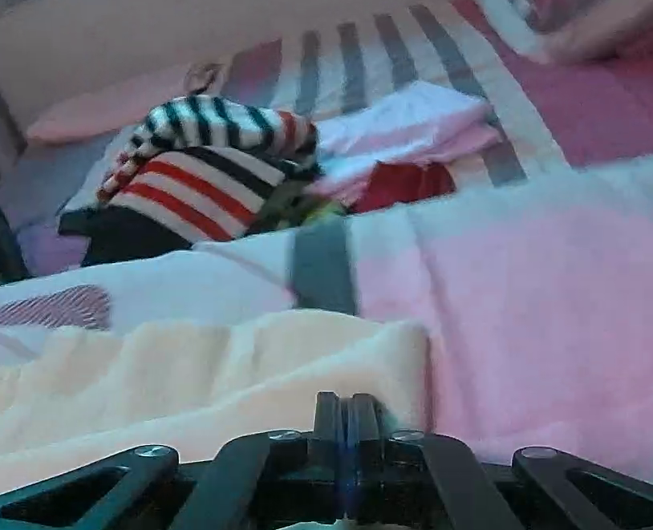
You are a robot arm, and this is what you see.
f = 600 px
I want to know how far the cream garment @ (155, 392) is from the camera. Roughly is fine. 8 inches
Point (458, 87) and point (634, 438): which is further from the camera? point (458, 87)
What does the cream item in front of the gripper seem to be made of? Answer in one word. Fabric
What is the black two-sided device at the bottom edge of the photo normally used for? Gripping and picking up objects
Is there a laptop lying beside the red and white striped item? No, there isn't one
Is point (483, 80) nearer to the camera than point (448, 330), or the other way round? point (448, 330)
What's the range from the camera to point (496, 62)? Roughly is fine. 42 inches
